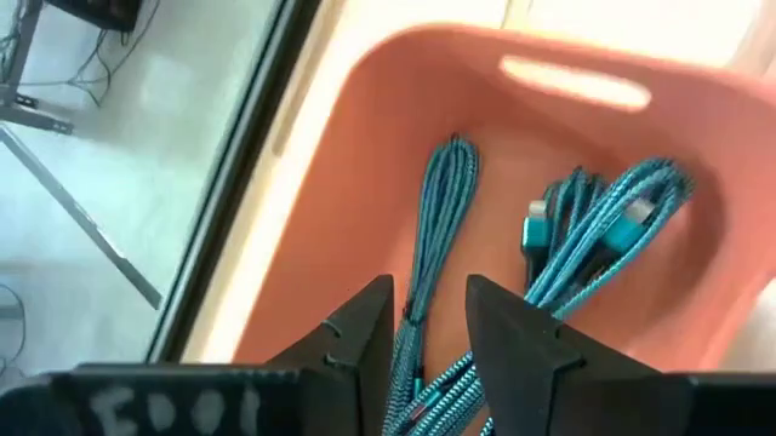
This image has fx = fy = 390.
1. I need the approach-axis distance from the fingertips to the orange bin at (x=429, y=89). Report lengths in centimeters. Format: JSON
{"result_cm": 7.6}
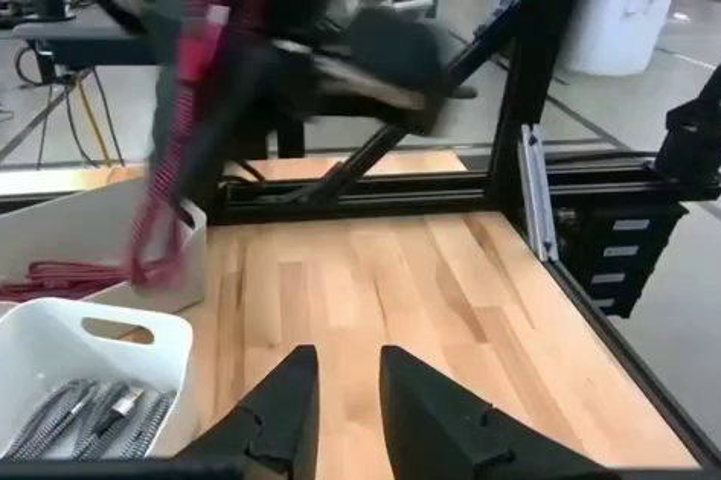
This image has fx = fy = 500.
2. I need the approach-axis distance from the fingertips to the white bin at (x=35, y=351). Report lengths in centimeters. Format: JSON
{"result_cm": 22.1}
